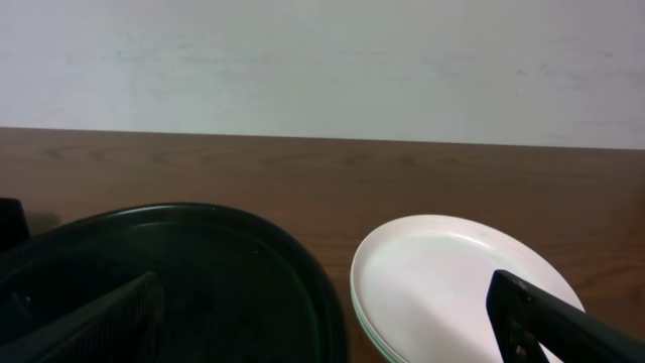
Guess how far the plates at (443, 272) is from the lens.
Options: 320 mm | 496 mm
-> 320 mm
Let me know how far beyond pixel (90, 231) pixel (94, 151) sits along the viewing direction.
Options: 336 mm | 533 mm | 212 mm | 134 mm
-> 212 mm
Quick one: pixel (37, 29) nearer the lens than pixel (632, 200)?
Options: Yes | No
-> No
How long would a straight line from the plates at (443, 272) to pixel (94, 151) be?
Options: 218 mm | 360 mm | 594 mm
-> 594 mm
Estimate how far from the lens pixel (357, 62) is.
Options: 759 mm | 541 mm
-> 541 mm
